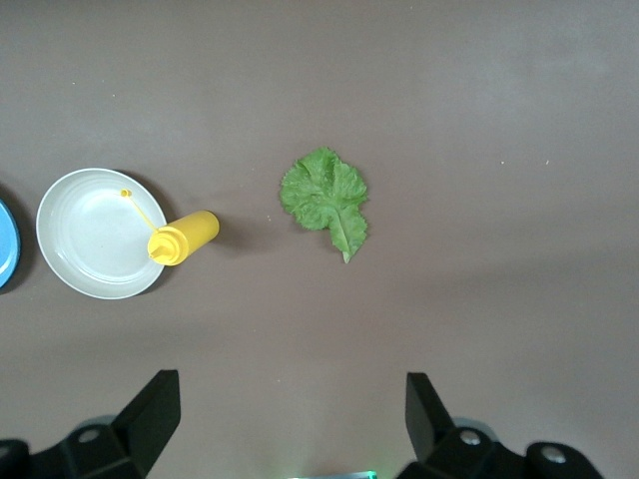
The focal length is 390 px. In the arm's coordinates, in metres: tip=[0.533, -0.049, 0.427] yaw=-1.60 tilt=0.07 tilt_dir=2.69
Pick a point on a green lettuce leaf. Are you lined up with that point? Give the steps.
Green lettuce leaf: at (322, 192)
Going straight down, the gripper lands at: (320, 229)
Offset right in the image ≈ 0.005 m
Offset up in the image ≈ 0.058 m
Image right, in the arm's axes = (cos(yaw), sin(yaw)) = (cos(-1.60), sin(-1.60)) = (-0.029, -1.000)
Image up, in the arm's axes = (-sin(yaw), cos(yaw)) = (1.000, -0.029)
Move = offset right × image right + offset up × image up = 0.005 × (-0.029, -1.000) + 0.058 × (1.000, -0.029) = (0.058, -0.007) m
New position = tip + move = (0.533, -0.049) + (0.058, -0.007) = (0.591, -0.056) m
Distance to move = √(0.058² + (-0.007)²) = 0.058 m
Lined up (within 0.02 m)? 0.058 ≥ 0.02, so no
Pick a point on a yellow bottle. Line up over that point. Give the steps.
Yellow bottle: at (174, 241)
Going straight down, the gripper lands at: (320, 229)
Offset right in the image ≈ -0.163 m
Offset up in the image ≈ 0.010 m (measured in the arm's xy plane; from this camera angle, the point appears below the landing spot)
Image right, in the arm's axes = (cos(yaw), sin(yaw)) = (cos(-1.60), sin(-1.60)) = (-0.029, -1.000)
Image up, in the arm's axes = (-sin(yaw), cos(yaw)) = (1.000, -0.029)
Move = offset right × image right + offset up × image up = -0.163 × (-0.029, -1.000) + 0.010 × (1.000, -0.029) = (0.015, 0.163) m
New position = tip + move = (0.533, -0.049) + (0.015, 0.163) = (0.548, 0.114) m
Distance to move = √(0.015² + 0.163²) = 0.164 m
Already lined up (within 0.02 m)? 0.164 ≥ 0.02, so no
